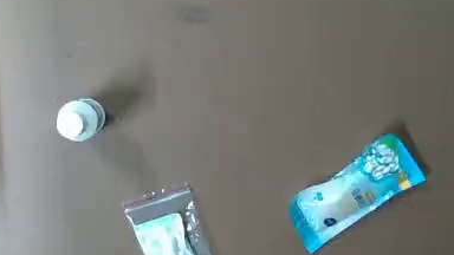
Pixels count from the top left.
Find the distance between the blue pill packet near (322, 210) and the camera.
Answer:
That's 23.3in.
